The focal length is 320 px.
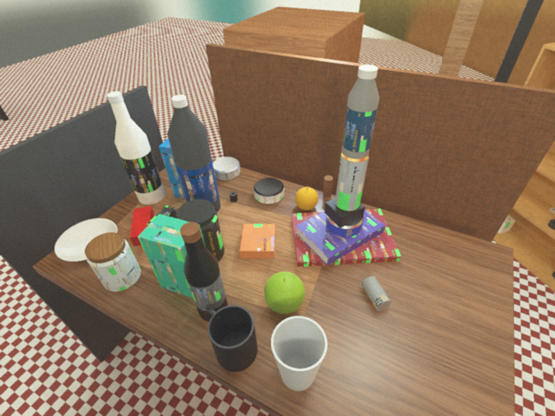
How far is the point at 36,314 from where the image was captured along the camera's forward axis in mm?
1382

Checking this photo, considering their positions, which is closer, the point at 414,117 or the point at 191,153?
the point at 191,153

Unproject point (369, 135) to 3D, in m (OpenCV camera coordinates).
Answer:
(0.166, -0.131, 0.581)

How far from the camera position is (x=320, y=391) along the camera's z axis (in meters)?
0.534

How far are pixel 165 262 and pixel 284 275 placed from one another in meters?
0.229

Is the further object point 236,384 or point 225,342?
point 225,342

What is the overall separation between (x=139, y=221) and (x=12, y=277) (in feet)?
3.959

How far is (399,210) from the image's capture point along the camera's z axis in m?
1.079

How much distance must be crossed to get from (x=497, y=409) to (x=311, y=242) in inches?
16.65

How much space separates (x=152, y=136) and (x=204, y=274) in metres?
0.741

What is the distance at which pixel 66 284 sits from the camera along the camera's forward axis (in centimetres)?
70.8

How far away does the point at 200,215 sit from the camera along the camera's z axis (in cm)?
65.6

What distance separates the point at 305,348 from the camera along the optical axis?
0.554 meters

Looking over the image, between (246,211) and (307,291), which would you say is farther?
(246,211)

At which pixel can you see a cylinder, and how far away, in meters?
[327,186], 0.878 meters

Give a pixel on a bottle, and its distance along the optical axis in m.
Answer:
(361, 114), 0.549 m

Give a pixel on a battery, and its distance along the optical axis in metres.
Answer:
(376, 293), 0.635 metres

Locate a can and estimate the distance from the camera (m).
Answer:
(226, 168), 0.963 m

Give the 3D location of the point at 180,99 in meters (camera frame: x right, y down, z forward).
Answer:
(-0.203, -0.228, 0.674)

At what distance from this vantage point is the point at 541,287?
1416 mm

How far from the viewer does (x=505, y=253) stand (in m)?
0.741
